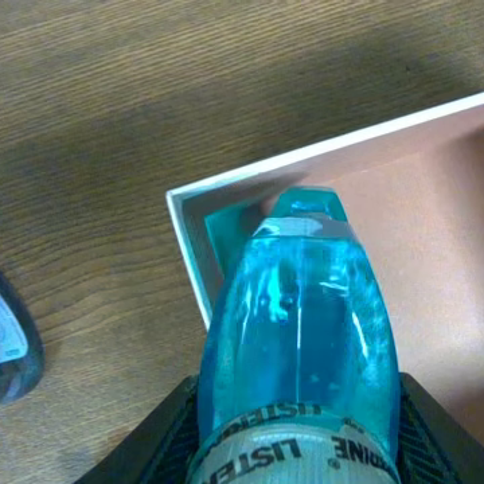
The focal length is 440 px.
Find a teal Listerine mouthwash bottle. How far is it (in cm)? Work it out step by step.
Location: (295, 323)
Edges: (207, 336), (391, 336)
Size in the image = 391 - 207 = 184 px
Physical size ~ 3.5 cm
Distance = focal length * physical size / size in the image = 440 * 3.5 / 184 = 8.4 cm
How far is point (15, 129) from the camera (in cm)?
23.3
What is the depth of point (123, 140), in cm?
23.6
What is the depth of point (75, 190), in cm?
23.3
